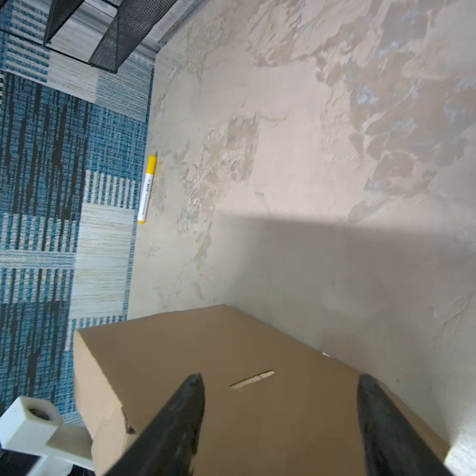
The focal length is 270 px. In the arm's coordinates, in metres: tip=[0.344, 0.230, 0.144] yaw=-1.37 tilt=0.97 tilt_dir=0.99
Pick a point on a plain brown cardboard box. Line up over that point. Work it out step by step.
Plain brown cardboard box: at (279, 431)
Going straight down, the gripper lands at: (419, 342)
Error right in the picture ≈ -0.045 m
Error up in the picture ≈ -0.039 m
Picture right, in the arm's axes = (cos(yaw), sin(yaw)) = (cos(-1.37), sin(-1.37)) = (0.199, -0.980)
Picture up, in the arm's axes = (-sin(yaw), cos(yaw)) = (0.980, 0.199)
Move = error right × picture right + error up × picture up = -0.045 × (0.199, -0.980) + (-0.039) × (0.980, 0.199) = (-0.047, 0.036) m
Goal = tip + move = (0.344, 0.230) + (-0.047, 0.036) = (0.297, 0.266) m
Distance to move = √((-0.047)² + 0.036²) = 0.059 m
Lined up to begin with (within 0.02 m)? 0.059 ≥ 0.02, so no
